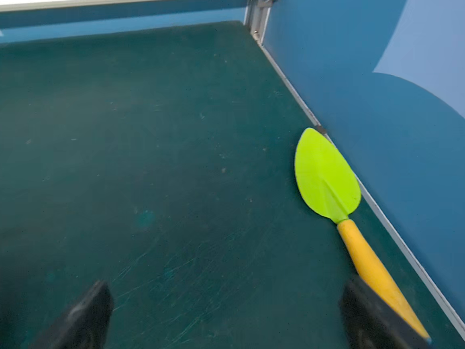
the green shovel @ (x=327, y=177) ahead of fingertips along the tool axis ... 205 millimetres
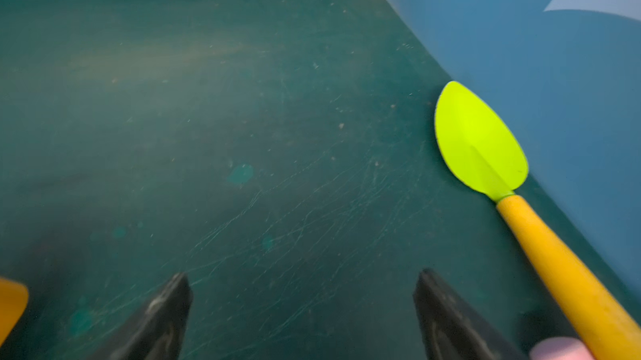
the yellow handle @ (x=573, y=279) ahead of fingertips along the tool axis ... 46 millimetres
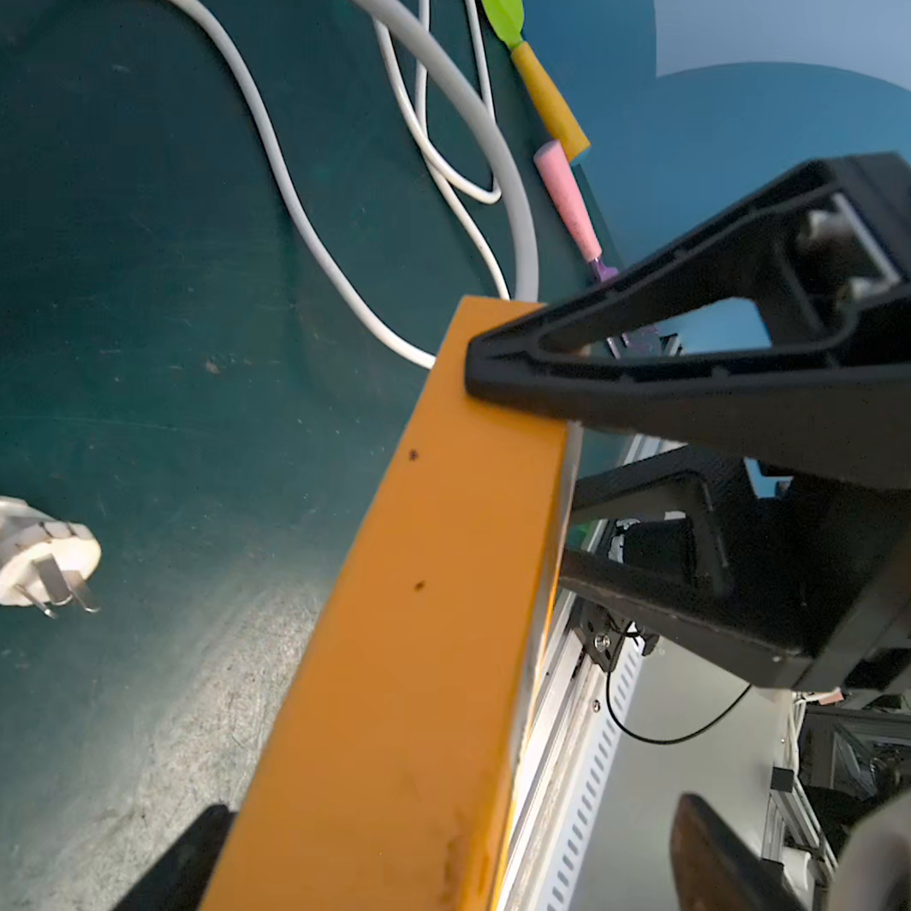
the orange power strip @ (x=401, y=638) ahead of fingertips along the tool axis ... 12 millimetres
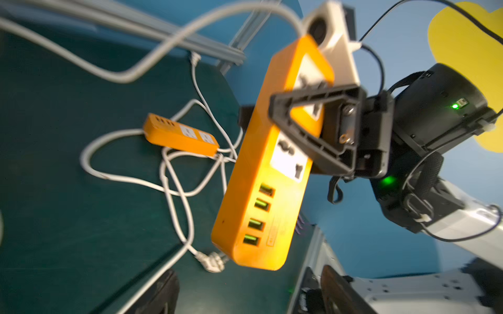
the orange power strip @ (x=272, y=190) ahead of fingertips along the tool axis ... 39 millimetres
